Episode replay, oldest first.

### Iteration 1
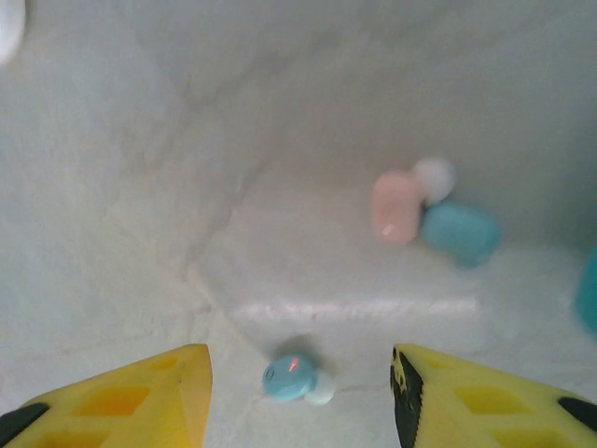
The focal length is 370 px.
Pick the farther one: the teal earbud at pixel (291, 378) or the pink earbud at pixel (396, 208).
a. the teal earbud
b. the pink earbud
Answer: a
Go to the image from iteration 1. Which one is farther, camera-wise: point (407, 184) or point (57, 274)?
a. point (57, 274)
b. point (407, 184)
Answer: a
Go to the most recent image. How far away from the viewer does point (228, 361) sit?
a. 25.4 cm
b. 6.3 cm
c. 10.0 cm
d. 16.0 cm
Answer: d

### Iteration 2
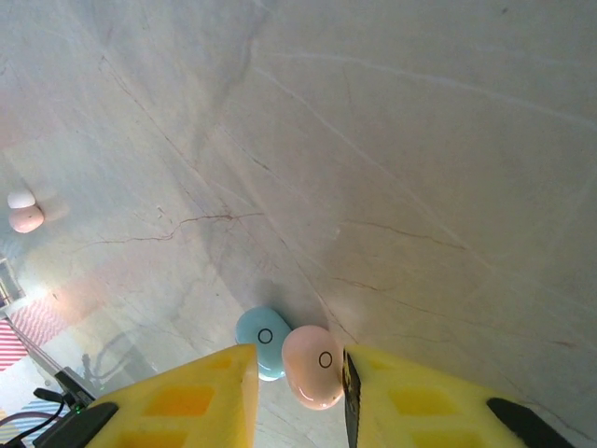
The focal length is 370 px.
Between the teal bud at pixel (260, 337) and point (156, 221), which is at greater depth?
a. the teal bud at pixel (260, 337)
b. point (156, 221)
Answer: b

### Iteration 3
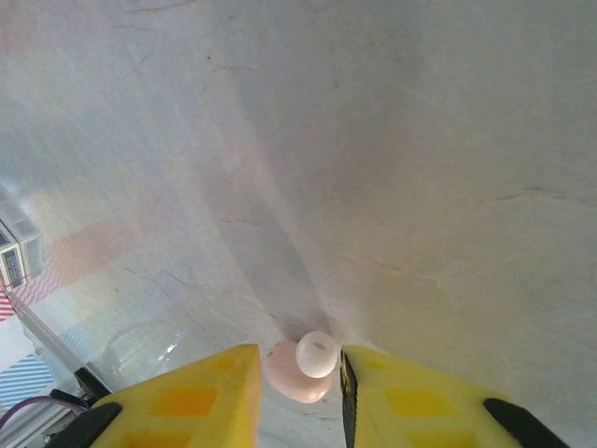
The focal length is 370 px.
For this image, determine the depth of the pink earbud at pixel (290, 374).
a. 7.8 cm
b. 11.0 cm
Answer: b
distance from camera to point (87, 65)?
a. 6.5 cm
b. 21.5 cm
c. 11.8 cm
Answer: c
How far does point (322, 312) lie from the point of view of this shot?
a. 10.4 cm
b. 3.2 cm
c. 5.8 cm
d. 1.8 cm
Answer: a
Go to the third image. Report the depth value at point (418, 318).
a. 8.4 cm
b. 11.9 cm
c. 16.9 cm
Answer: a
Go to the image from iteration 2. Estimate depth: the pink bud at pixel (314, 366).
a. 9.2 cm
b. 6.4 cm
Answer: a
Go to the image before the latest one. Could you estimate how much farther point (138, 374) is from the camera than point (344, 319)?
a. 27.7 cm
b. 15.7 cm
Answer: b
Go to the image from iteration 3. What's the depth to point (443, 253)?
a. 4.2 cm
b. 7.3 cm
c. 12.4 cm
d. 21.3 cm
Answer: b
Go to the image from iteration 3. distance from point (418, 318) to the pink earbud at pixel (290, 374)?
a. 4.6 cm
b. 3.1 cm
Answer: a
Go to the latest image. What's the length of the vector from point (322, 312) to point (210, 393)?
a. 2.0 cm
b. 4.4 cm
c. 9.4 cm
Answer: b
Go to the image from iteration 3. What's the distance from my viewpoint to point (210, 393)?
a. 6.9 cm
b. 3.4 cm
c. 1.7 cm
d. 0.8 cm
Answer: a
